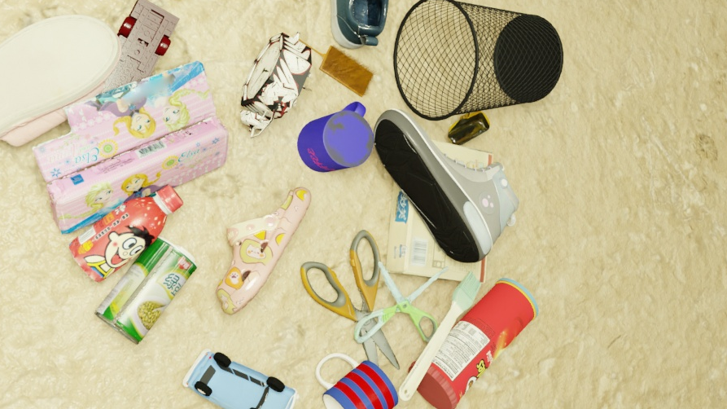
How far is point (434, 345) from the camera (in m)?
1.069
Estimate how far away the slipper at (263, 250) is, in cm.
99.3
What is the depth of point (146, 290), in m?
0.887
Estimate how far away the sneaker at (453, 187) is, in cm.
109.3
